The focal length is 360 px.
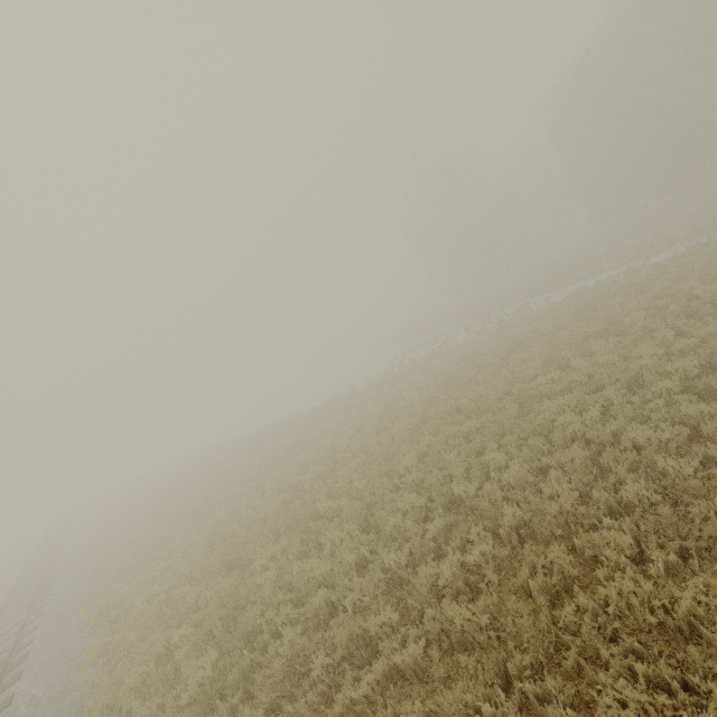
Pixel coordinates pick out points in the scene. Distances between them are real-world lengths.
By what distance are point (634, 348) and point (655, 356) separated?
105 cm

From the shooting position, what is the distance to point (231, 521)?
1316cm

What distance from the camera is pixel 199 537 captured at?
13.2 m

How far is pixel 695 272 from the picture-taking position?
13.7m

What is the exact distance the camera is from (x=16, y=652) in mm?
11141

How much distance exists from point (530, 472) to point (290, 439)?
1702 centimetres

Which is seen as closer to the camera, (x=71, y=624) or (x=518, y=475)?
(x=518, y=475)

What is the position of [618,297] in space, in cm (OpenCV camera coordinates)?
(1074, -252, 1478)

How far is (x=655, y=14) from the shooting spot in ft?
87.2

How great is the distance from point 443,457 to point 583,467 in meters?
3.71

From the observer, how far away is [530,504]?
7004 millimetres

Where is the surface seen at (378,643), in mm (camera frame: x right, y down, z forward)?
(322, 4682, 5887)

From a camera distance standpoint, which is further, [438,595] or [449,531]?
[449,531]

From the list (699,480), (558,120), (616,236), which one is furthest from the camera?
(558,120)

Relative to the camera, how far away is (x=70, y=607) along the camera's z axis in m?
13.1

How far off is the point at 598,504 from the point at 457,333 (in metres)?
24.9

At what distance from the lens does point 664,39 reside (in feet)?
83.6

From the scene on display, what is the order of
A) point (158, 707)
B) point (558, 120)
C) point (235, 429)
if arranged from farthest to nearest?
1. point (235, 429)
2. point (558, 120)
3. point (158, 707)

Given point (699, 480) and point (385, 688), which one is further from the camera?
point (699, 480)

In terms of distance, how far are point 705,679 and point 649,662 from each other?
0.50 m
